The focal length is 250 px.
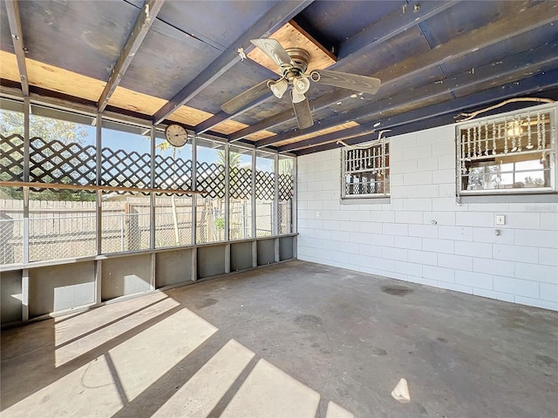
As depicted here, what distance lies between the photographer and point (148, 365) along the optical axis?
6.36 ft

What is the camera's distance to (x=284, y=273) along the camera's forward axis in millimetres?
4633

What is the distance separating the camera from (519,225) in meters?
3.08

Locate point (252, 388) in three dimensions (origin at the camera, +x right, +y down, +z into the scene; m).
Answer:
(-0.18, 1.24, 1.69)

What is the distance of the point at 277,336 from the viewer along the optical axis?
7.80ft

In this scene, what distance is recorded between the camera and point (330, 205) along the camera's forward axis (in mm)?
5125

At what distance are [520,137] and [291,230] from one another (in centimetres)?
409

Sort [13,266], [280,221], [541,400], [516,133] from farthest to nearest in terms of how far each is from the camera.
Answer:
[280,221] > [516,133] > [13,266] > [541,400]

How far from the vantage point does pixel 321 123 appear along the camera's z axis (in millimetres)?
3863

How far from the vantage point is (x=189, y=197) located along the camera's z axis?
4.08m

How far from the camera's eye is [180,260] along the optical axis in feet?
13.0

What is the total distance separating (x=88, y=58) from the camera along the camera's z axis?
225 centimetres

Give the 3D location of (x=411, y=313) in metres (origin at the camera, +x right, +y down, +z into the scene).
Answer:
(1.54, 1.22, 2.88)

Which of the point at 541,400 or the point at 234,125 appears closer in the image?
the point at 541,400

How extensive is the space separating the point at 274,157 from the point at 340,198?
1.70m

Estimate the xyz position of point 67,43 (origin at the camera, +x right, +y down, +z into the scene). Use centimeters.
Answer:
(-175, -137, 204)

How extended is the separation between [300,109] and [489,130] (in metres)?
2.91

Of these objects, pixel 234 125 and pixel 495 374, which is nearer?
pixel 495 374

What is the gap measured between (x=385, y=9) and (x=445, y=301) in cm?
330

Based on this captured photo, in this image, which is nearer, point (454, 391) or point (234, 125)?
point (454, 391)

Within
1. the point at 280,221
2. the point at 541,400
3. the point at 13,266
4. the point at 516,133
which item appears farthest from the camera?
the point at 280,221

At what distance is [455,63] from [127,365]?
12.7 ft

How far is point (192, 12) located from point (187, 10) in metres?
0.03
